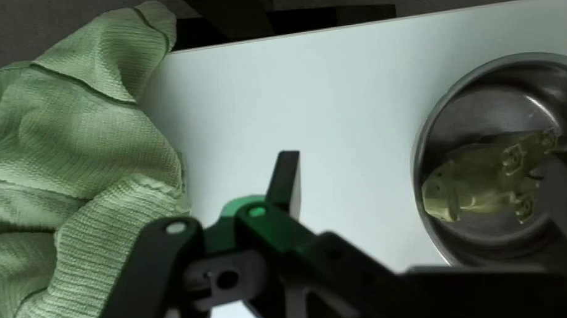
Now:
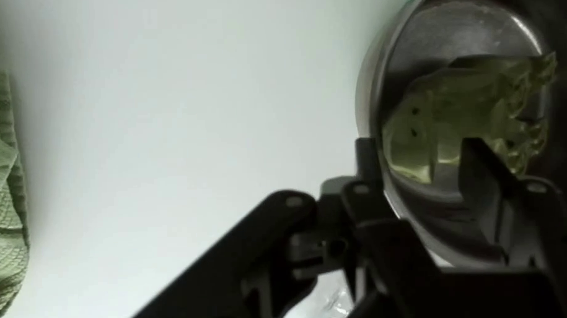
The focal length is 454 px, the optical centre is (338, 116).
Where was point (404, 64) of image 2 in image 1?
[450, 137]
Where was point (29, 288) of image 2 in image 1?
hidden
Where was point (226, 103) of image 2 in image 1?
[320, 169]
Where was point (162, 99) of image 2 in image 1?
hidden
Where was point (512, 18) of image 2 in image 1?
[532, 101]
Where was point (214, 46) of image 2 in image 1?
[312, 129]
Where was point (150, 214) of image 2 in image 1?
hidden
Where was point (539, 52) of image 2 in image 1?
[556, 126]
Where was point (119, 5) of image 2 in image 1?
[251, 105]
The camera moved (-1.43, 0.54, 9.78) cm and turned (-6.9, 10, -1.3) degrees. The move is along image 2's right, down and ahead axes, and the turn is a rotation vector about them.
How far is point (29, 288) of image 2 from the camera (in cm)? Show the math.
Same point in image 1: hidden, so can't triangulate
Depth by eye ~ 23.7 cm
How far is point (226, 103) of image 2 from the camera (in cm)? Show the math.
Same point in image 1: (320, 169)
Lens distortion: small
With the camera's turn undone = (320, 169) rotated by (6.9, -10, 1.3) degrees = (239, 113)
Disparity in x = 239 - 226 = 13 px
Pixels from centre = 239 - 338 = -99 px
Depth = (focal length * move right - pixels from centre * move ahead) / disparity = (454 * (-1.43) - (-99) * 9.78) / 13 = (-649.22 - (-968.22)) / 13 = 319 / 13 = 24.5 cm
